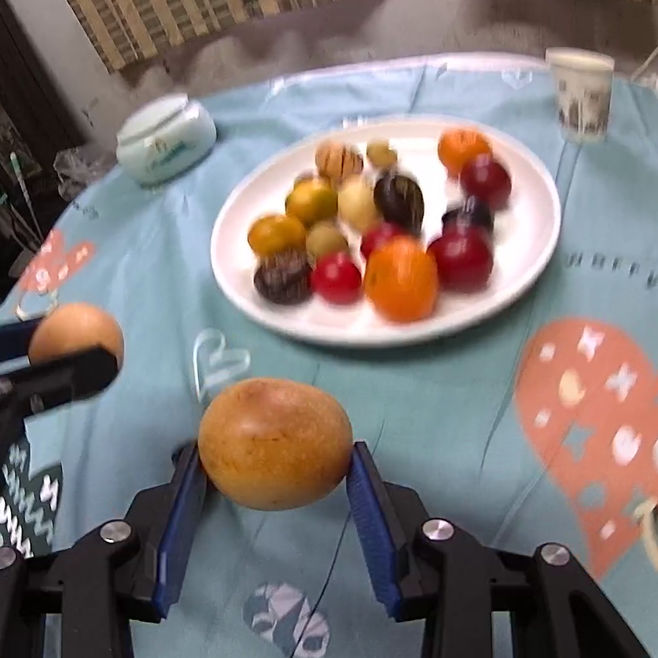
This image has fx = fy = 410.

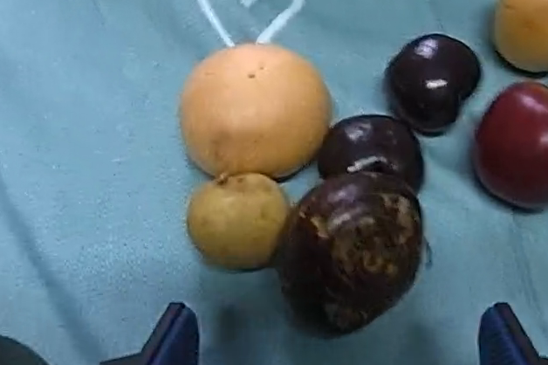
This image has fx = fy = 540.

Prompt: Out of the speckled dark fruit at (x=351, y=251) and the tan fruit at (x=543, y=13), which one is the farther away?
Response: The tan fruit

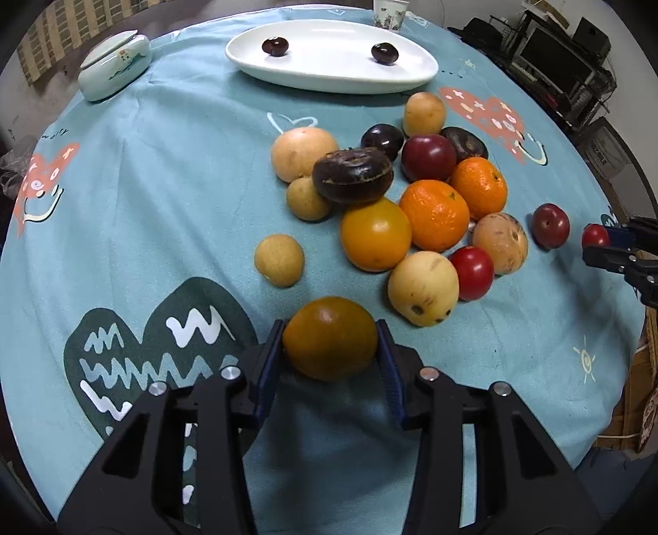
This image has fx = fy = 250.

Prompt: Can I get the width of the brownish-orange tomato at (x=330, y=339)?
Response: 40 mm

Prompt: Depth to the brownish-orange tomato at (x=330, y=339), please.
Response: 95 mm

